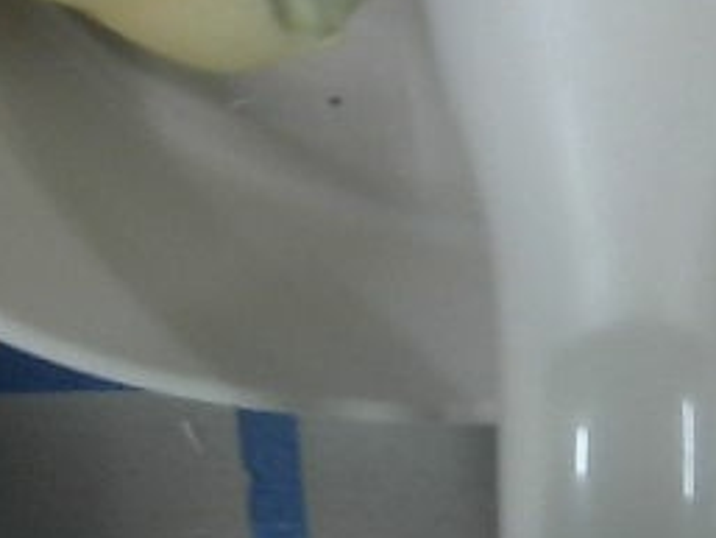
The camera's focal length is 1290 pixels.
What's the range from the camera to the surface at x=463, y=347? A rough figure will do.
178 millimeters

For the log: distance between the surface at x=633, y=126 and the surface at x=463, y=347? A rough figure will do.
69 millimeters

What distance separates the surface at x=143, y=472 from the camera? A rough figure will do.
223 millimeters

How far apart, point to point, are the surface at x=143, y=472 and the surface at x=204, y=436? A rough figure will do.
13 millimeters

